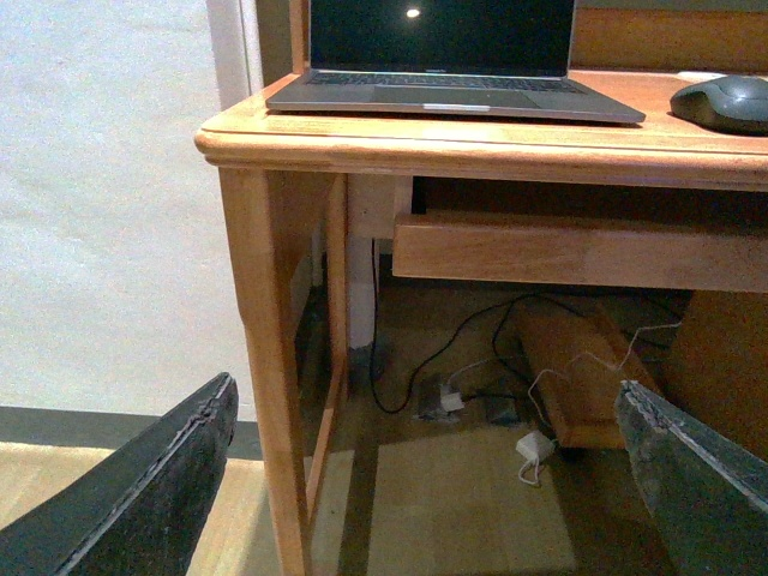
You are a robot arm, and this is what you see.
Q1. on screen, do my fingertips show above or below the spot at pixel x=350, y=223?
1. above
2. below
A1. 2

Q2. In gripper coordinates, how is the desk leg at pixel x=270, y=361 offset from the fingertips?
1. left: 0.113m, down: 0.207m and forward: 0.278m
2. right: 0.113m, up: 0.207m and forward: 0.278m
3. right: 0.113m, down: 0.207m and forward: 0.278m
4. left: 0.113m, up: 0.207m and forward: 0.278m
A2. 1

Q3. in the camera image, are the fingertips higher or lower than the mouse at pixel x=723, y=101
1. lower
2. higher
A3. 1

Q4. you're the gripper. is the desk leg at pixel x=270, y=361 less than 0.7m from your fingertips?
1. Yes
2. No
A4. 1

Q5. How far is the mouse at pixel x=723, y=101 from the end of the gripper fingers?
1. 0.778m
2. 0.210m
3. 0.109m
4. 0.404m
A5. 4

